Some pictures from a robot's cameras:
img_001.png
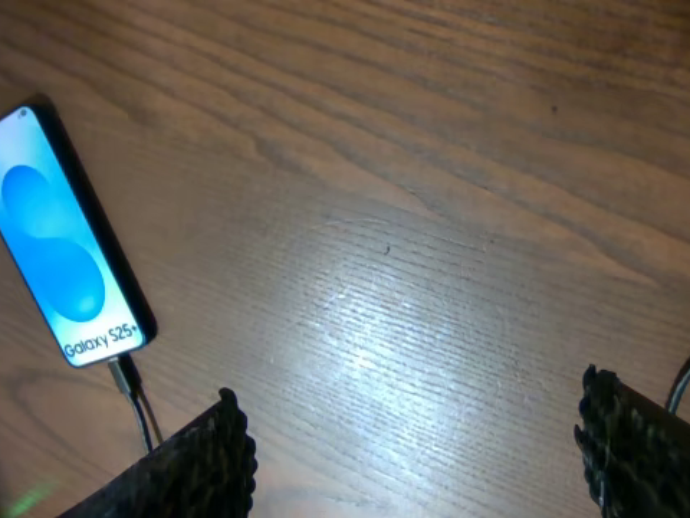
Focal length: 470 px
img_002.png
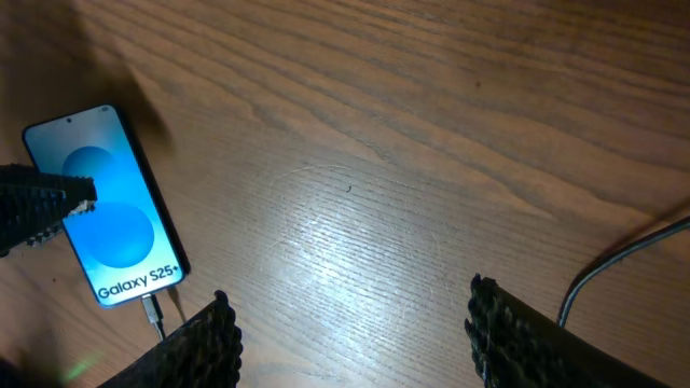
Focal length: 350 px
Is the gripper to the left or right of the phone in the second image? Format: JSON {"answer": "right"}
